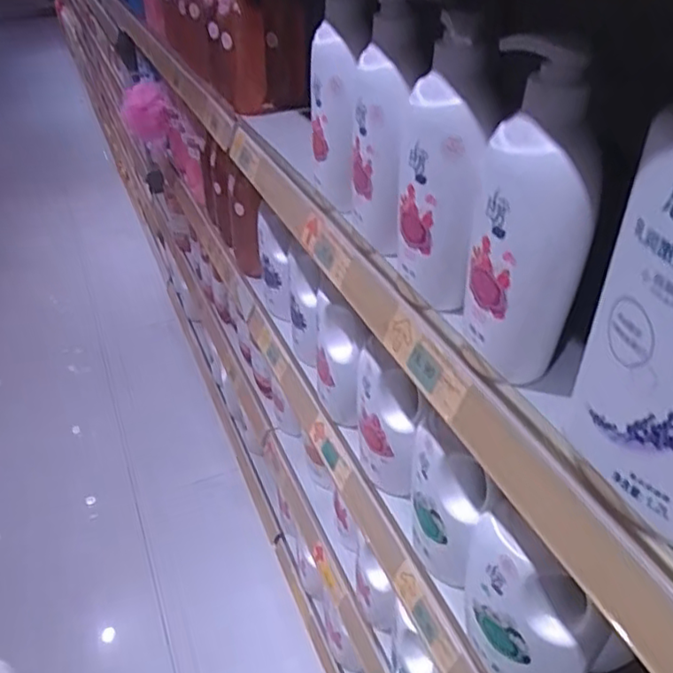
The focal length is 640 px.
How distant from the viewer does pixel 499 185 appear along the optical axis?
0.381m

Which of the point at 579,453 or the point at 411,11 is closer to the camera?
the point at 579,453

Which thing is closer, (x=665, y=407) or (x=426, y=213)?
(x=665, y=407)

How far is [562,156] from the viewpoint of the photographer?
35.6cm

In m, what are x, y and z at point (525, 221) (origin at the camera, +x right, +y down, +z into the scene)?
(0.112, -0.068, 0.380)

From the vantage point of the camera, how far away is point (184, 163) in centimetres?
139.7

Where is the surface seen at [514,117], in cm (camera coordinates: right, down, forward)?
(10.3, -12.7, 37.3)

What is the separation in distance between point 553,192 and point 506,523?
27.8 cm

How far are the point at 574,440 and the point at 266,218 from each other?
2.096 ft

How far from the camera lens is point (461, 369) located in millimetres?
461

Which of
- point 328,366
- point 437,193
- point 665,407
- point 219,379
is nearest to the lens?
point 665,407

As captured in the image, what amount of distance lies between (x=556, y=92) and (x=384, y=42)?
199 millimetres

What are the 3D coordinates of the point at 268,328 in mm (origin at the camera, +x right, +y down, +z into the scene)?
(-106, -13, 1005)

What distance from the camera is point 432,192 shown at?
18.12 inches

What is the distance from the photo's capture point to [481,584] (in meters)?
0.533

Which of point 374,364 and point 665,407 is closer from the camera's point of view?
point 665,407

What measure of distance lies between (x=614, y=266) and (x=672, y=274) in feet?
0.146

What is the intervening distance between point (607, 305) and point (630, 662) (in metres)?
0.395

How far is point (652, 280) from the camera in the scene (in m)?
0.291

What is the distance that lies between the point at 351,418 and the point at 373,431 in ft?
0.373

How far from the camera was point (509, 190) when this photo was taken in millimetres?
378

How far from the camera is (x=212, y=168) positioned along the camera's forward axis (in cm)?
115.8

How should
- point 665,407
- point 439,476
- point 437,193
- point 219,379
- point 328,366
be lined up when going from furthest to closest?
point 219,379 > point 328,366 > point 439,476 > point 437,193 > point 665,407
